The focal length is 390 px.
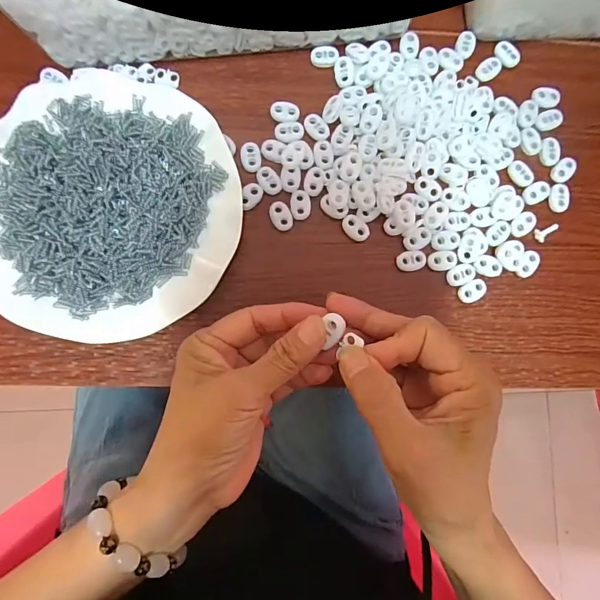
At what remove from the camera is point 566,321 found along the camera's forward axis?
31.4cm

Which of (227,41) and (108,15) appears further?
(227,41)

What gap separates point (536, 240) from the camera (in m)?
0.311

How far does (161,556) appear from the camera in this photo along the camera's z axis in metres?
0.204

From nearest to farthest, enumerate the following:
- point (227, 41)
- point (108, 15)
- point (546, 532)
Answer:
point (108, 15) → point (227, 41) → point (546, 532)

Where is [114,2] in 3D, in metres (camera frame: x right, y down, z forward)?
(-0.120, -0.192, 0.251)

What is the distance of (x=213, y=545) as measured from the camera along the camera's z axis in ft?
1.444

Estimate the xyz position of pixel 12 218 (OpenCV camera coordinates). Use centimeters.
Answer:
(-19.8, -5.6, 26.8)

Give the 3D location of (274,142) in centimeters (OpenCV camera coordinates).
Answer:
(-2.0, -12.2, 30.1)

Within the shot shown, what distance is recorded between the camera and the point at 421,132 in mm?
304

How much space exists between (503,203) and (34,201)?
0.341m

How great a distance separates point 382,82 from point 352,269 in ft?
0.489

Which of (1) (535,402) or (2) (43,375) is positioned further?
(1) (535,402)

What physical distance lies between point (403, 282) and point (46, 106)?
0.949 feet

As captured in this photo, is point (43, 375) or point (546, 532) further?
point (546, 532)

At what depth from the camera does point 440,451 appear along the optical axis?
0.183 m

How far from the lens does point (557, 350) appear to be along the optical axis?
0.310 metres

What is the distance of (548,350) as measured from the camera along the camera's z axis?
0.310 metres

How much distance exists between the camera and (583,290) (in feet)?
1.045

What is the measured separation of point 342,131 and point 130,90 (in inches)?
6.28

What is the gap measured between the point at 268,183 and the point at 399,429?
0.201 m

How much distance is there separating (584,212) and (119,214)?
1.183 feet

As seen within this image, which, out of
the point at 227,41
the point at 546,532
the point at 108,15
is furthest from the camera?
the point at 546,532
